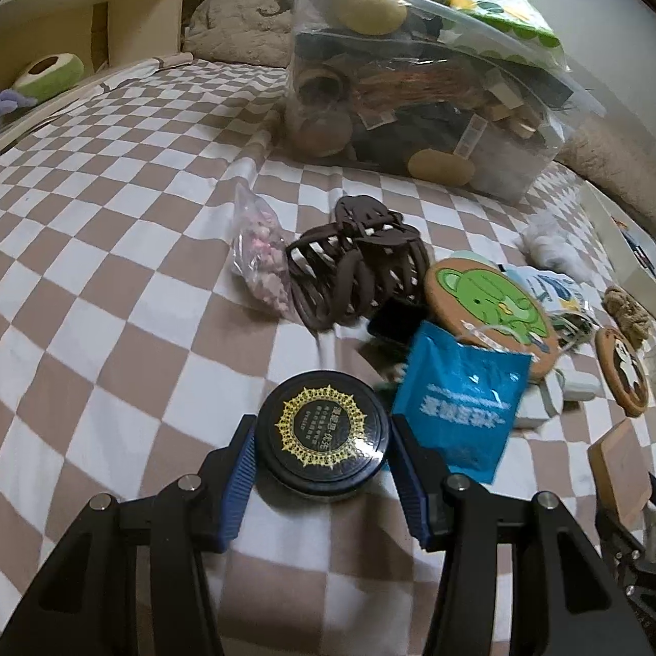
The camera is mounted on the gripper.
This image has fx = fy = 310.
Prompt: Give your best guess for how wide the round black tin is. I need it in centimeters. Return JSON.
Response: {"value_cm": 4.5}

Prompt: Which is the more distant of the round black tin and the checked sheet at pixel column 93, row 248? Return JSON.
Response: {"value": "checked sheet"}

